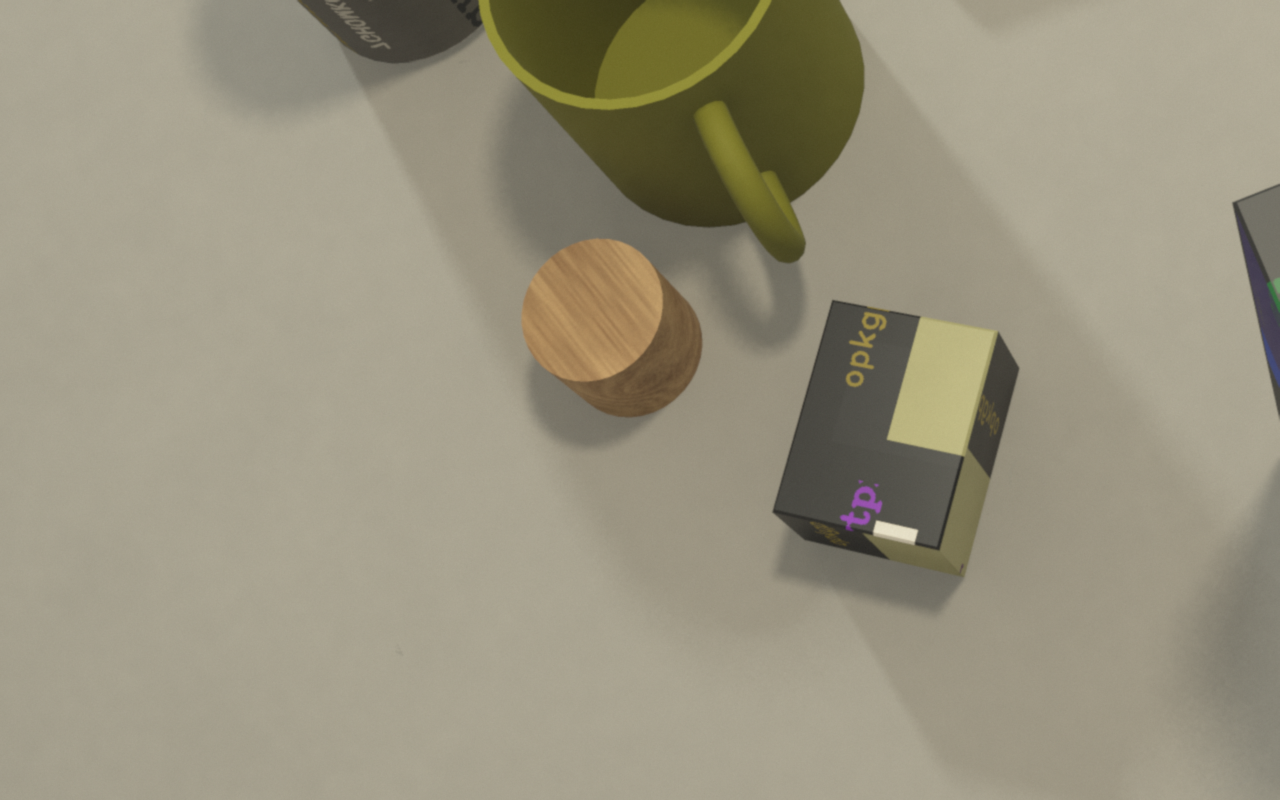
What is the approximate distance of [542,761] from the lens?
2.124ft

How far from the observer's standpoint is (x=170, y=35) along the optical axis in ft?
2.511

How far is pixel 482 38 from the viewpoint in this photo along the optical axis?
0.724 meters

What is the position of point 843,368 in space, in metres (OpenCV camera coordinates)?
(0.056, -0.009, 0.612)

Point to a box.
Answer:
[898,437]

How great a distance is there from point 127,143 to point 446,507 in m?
0.185

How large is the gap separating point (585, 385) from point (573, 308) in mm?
23

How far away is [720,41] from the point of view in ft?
2.264

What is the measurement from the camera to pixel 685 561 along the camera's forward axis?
650 mm

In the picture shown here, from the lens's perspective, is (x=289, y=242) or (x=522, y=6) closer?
(x=522, y=6)

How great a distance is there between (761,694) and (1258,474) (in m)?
0.151

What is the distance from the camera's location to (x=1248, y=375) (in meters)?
0.612

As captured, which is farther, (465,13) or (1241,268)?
(465,13)

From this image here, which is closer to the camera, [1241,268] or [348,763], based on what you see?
[1241,268]

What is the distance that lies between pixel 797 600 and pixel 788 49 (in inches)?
6.17

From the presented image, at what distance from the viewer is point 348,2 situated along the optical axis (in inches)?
26.93

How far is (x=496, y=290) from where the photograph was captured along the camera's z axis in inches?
27.40

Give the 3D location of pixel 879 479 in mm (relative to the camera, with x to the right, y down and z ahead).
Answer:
(65, 22, 599)
